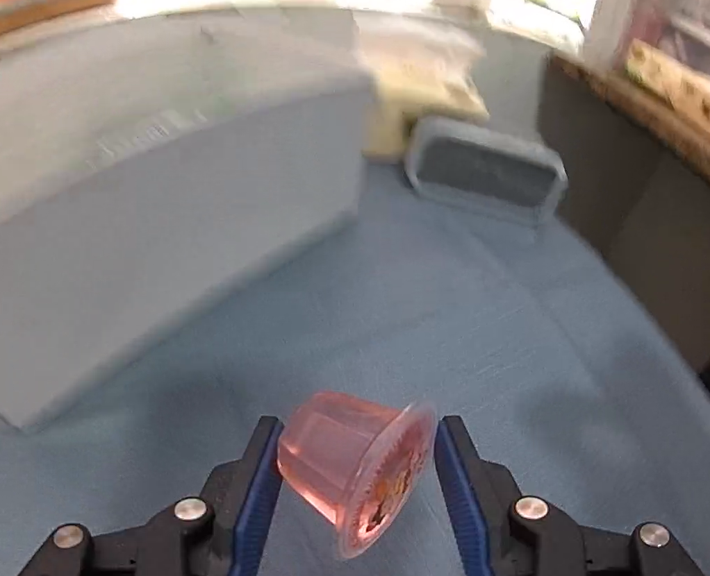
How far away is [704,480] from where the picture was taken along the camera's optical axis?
0.20 m

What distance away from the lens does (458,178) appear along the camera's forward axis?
35.8 centimetres

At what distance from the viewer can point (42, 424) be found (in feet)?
0.58

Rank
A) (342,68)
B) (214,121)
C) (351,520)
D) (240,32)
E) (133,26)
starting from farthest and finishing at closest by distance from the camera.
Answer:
(133,26)
(240,32)
(342,68)
(214,121)
(351,520)

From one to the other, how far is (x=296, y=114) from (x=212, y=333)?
134mm

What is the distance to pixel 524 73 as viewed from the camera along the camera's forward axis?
62.7cm

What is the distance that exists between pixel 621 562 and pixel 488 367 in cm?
19.3

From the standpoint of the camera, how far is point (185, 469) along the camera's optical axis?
18.0cm

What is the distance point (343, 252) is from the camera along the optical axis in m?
0.30

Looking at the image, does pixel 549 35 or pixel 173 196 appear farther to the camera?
pixel 549 35

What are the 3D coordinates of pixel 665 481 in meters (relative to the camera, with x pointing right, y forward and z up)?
(0.203, 0.203, -0.123)

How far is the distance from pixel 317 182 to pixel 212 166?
93 millimetres

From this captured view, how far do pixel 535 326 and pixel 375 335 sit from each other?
117 mm

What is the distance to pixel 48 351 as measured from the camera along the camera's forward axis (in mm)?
167

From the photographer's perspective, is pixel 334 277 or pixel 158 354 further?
pixel 334 277

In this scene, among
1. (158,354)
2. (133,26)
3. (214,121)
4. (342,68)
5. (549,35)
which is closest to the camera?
(214,121)

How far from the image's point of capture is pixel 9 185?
258 mm

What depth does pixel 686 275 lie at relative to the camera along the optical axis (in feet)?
3.24

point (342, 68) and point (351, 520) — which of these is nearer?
point (351, 520)

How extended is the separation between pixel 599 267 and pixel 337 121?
26.5cm

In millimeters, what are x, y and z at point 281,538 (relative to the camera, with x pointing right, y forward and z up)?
(-33, 165, -111)

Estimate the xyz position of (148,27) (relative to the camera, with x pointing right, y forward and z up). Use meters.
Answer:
(-0.231, 0.373, 0.297)

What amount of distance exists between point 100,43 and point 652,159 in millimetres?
1302
